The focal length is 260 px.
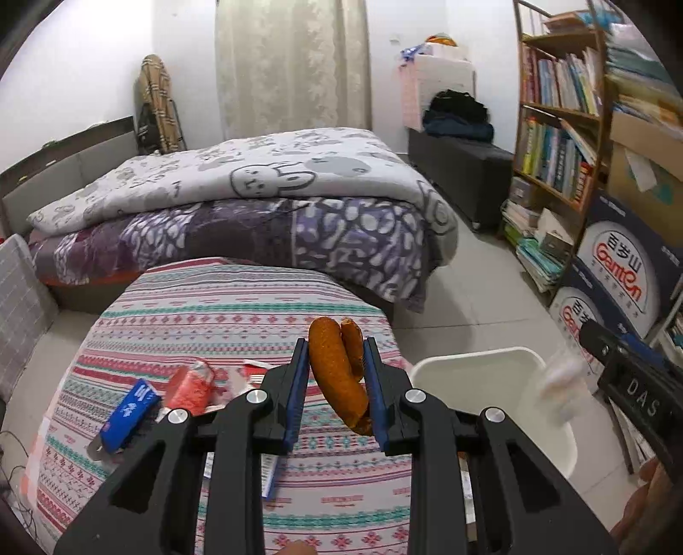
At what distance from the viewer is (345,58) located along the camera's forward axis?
1698mm

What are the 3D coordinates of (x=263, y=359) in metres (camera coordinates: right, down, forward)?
(-0.099, 0.104, 0.337)

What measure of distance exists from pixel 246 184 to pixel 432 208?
16.73 inches

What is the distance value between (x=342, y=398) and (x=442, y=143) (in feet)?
5.287

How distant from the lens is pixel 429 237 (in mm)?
566

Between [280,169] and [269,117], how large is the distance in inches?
80.70

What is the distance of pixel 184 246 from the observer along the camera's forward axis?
539mm

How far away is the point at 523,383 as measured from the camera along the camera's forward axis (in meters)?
0.322

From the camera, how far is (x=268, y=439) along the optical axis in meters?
0.062

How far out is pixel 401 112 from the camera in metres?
1.985

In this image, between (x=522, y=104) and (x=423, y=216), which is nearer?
(x=423, y=216)

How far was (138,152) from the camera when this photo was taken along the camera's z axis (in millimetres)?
1658

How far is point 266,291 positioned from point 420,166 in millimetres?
1876

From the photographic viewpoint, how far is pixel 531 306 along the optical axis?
2.422 feet

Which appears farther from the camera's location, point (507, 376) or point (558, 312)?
point (558, 312)

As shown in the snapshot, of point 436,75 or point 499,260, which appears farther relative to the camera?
point 436,75

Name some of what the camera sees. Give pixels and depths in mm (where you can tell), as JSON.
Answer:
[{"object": "dark bench", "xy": [461, 167], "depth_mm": 1116}, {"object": "blue wrapper", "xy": [128, 410], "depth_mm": 217}, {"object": "bookshelf", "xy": [555, 128]}, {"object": "red packet", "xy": [190, 387], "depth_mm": 249}, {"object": "orange peel", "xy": [337, 372], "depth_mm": 99}, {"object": "striped tablecloth", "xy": [222, 308], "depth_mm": 409}]

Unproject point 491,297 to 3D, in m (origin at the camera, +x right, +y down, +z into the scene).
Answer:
(0.532, 0.051, 0.794)
